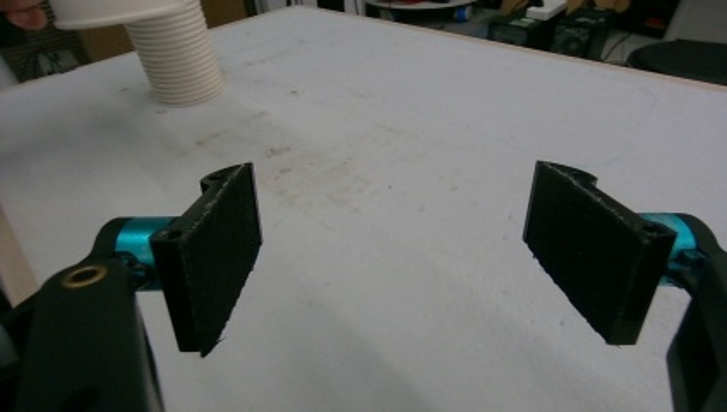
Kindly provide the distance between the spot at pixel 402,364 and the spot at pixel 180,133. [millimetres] 291 mm
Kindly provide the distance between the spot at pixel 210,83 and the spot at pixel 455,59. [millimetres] 280 mm
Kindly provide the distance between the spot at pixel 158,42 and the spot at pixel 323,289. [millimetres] 307 mm
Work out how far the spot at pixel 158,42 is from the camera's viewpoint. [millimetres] 354 mm
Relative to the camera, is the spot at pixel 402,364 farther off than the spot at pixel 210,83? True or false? false
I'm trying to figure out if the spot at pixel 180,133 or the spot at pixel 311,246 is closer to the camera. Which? the spot at pixel 311,246
